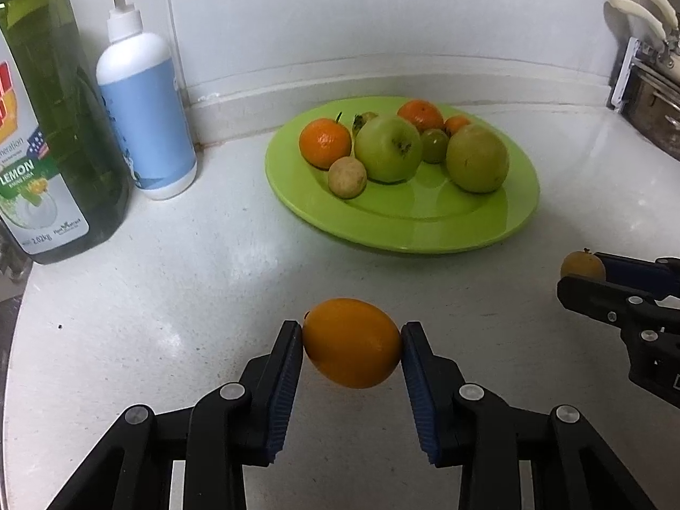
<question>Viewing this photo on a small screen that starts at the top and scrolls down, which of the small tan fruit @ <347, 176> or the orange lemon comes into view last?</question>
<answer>the orange lemon</answer>
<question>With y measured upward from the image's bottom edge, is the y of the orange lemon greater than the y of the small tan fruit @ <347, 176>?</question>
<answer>no</answer>
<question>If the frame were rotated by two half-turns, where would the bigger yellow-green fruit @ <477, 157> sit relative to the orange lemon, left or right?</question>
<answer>right</answer>
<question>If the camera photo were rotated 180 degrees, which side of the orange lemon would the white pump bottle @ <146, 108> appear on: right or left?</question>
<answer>right</answer>
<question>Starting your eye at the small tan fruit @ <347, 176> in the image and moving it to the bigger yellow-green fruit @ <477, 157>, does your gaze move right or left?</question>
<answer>right</answer>
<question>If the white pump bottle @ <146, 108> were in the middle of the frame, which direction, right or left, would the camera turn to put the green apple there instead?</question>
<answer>right</answer>
